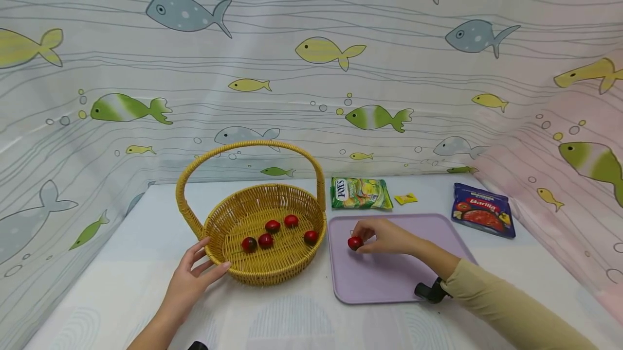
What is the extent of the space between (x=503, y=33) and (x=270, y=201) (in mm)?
675

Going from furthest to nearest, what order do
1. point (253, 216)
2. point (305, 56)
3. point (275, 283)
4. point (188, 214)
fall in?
point (253, 216) → point (305, 56) → point (275, 283) → point (188, 214)

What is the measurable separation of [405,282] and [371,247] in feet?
0.335

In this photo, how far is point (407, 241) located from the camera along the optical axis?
40.3 centimetres

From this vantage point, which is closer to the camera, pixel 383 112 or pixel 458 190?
pixel 383 112

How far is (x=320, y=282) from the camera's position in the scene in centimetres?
45.0

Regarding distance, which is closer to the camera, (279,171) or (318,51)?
(318,51)

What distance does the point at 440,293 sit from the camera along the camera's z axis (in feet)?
1.241

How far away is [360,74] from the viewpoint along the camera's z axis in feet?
1.707

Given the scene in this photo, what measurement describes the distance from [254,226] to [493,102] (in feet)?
2.203

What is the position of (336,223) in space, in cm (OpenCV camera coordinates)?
(5.0, 13.2, 55.8)

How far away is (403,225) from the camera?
22.22 inches

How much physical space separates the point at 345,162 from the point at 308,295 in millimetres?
386

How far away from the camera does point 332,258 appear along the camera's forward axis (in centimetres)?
48.8

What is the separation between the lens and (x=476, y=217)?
0.562 metres

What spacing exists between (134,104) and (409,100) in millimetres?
645

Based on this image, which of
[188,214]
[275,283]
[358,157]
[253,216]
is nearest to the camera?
[188,214]

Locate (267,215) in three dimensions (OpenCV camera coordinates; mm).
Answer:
(-122, 114, 576)

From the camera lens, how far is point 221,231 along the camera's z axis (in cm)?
52.1

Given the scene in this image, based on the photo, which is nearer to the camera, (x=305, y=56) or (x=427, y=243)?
(x=427, y=243)

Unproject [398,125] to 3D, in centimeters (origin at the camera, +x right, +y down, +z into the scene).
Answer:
(21.8, -14.5, 60.1)

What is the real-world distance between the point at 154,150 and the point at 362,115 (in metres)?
0.541

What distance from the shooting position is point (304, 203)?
56.1 cm
